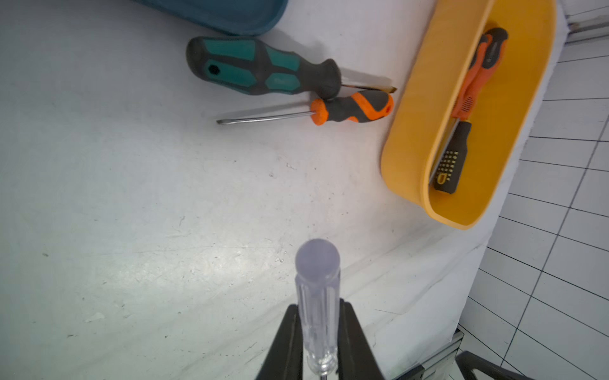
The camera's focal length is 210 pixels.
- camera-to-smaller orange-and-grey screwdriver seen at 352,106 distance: 18 centimeters
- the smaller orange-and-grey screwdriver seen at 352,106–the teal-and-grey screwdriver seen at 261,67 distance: 8 centimeters
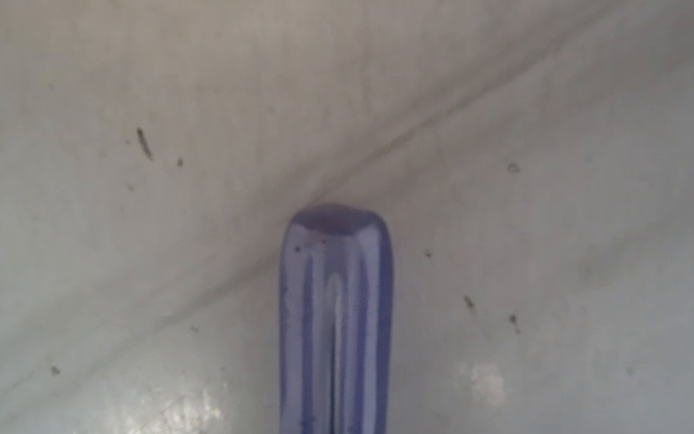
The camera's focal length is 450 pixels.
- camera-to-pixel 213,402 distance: 9 centimeters
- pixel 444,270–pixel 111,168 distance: 6 centimeters
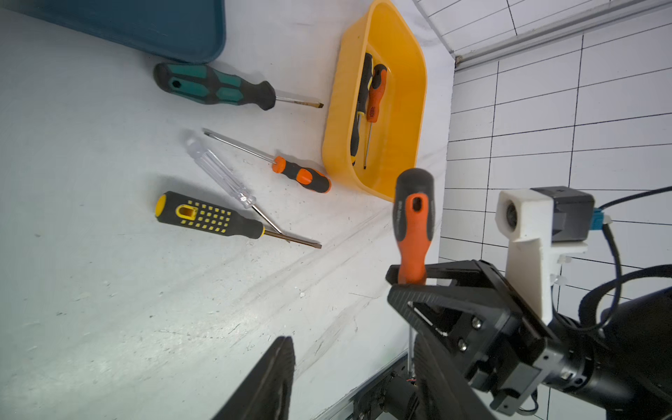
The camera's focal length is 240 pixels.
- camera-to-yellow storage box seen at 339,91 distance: 30 centimeters
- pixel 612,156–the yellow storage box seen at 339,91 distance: 59 centimeters
